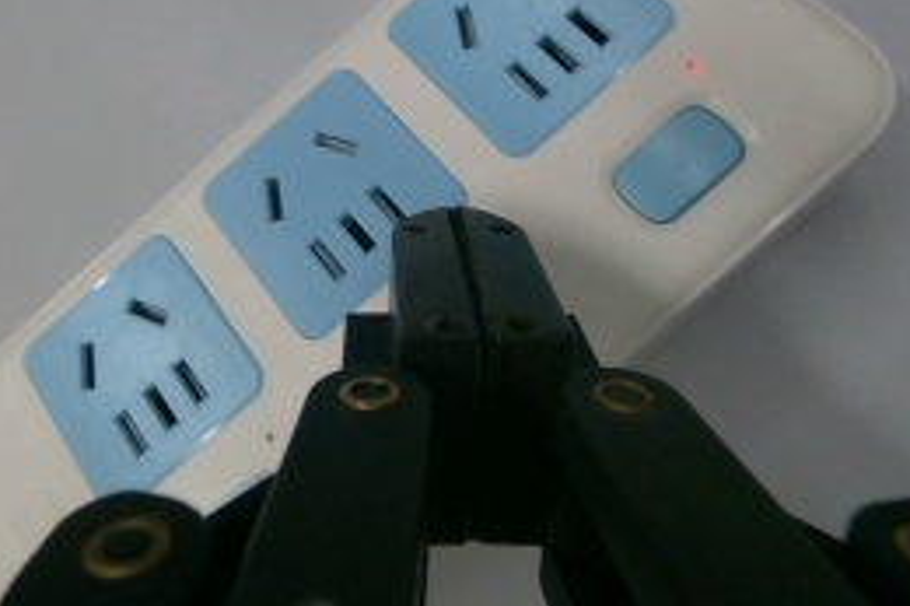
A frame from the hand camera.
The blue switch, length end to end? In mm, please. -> around 18 mm
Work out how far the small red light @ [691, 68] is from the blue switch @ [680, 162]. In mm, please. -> around 15 mm
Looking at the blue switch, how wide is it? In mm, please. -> around 11 mm
